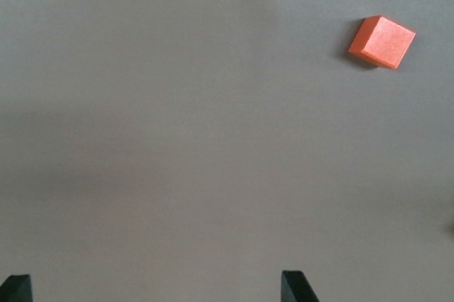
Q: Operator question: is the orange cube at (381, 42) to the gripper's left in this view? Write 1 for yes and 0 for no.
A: 0
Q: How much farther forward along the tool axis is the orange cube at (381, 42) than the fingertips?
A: approximately 35.1 centimeters
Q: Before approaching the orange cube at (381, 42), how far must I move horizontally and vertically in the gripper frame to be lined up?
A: right by 24.5 centimeters / up by 12.6 centimeters
